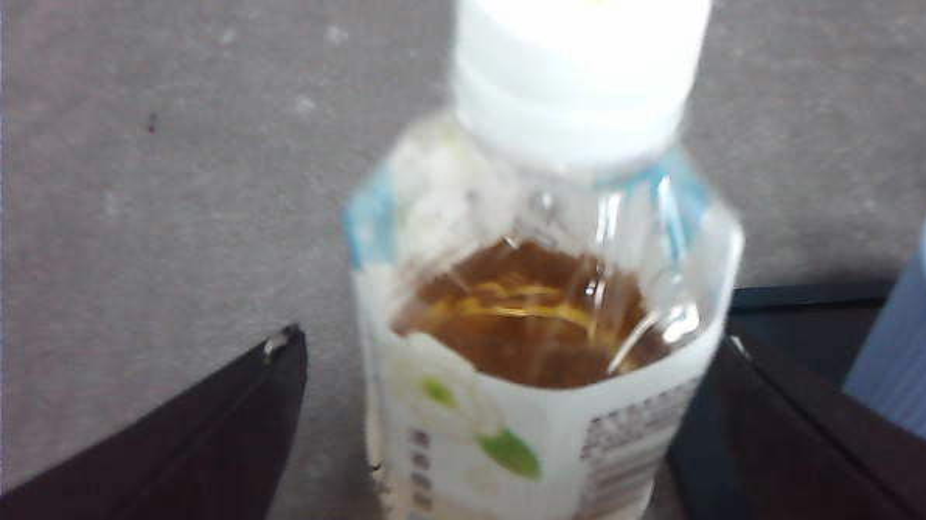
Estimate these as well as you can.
Q: What distance is the white cap from the robot's fingertips?
1: 0.03 meters
2: 0.06 meters
A: 2
